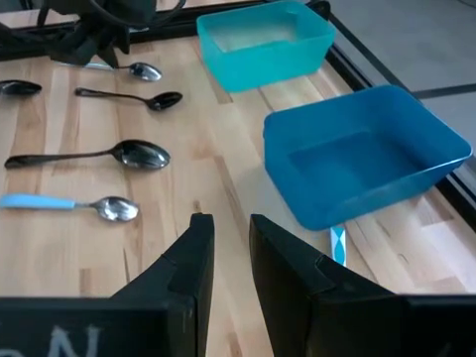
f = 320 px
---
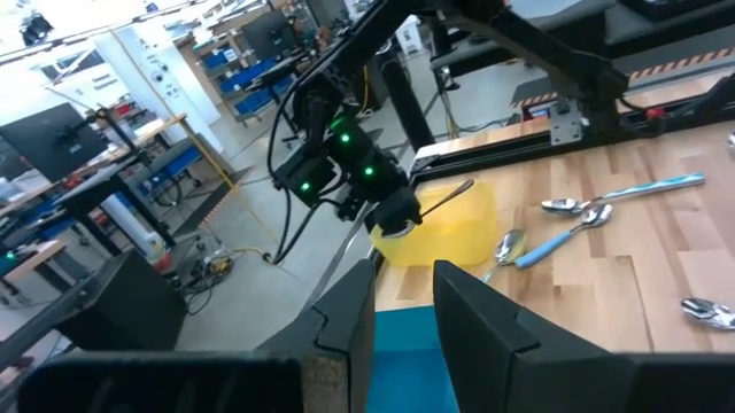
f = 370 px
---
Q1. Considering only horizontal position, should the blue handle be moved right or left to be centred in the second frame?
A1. left

